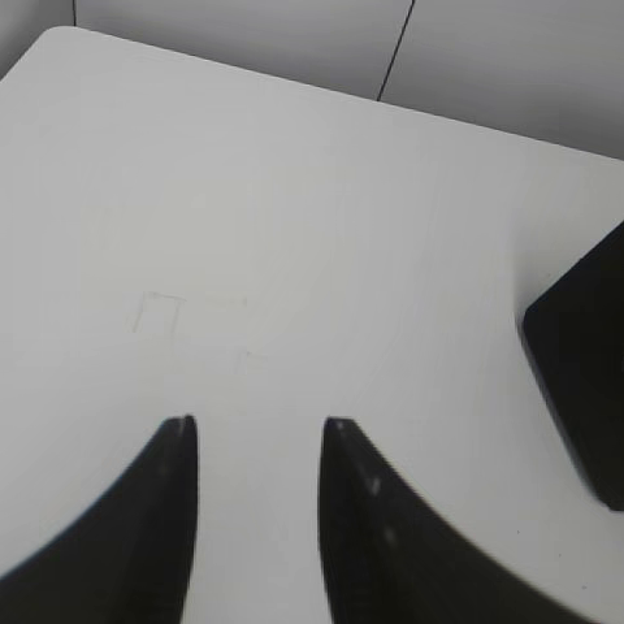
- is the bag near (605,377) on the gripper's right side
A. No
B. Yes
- B. Yes
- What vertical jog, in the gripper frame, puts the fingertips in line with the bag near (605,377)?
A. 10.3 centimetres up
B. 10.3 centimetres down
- B. 10.3 centimetres down
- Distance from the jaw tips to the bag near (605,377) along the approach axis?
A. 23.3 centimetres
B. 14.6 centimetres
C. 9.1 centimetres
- A. 23.3 centimetres
